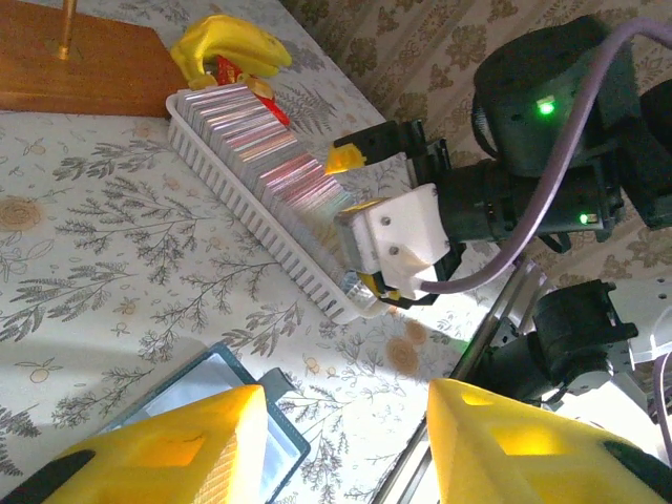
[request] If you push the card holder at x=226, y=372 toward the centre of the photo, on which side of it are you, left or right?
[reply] left
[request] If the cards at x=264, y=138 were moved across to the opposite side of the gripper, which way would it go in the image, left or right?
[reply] right
